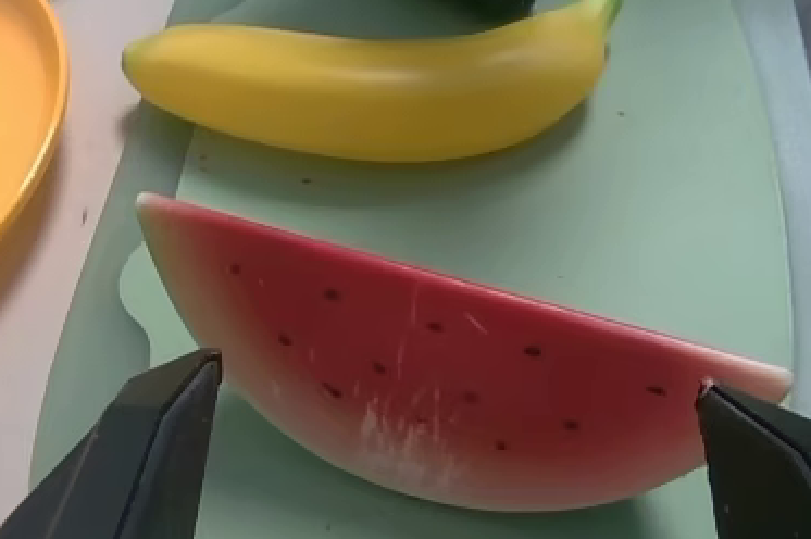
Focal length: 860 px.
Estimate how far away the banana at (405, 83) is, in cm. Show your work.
Real span: about 14.1 cm
Endpoints: (159, 107), (603, 65)
Apparent span = sqrt((603 - 159)^2 + (107 - 65)^2) = 446 px
Distance from the camera = focal length * real span / apparent span = 860 * 14.1 / 446 = 27.2 cm
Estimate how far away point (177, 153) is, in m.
0.28
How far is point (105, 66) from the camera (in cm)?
30.6
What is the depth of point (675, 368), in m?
0.15
